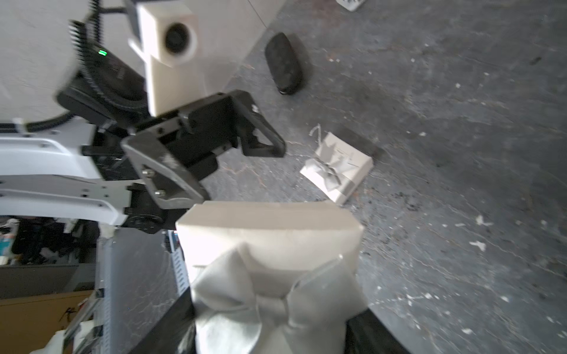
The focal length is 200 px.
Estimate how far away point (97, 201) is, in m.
0.344
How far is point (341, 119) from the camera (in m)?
0.335
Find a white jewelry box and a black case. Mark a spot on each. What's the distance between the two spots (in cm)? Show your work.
White jewelry box: pixel (269, 232), depth ~ 7.6 cm
Black case: pixel (283, 64), depth ~ 40.4 cm
Difference across the image ~ 23.5 cm
Depth difference = 40.4 - 7.6 = 32.8 cm
Distance = sqrt(difference across the image**2 + depth difference**2) = sqrt(23.5**2 + 32.8**2) = 40.3 cm
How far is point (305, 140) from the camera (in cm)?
36.6
